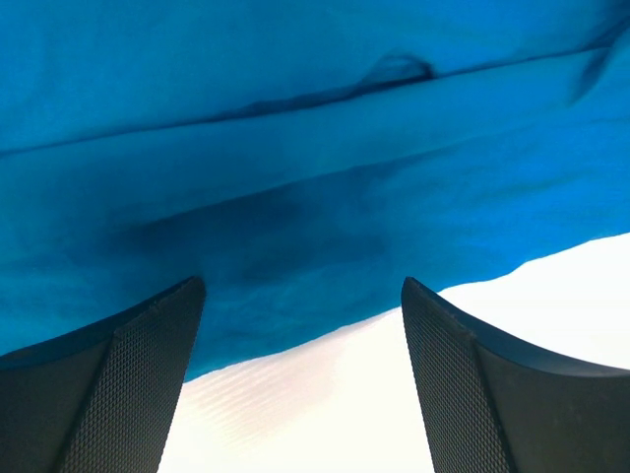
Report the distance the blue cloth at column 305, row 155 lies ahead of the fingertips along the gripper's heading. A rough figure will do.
about 3 cm
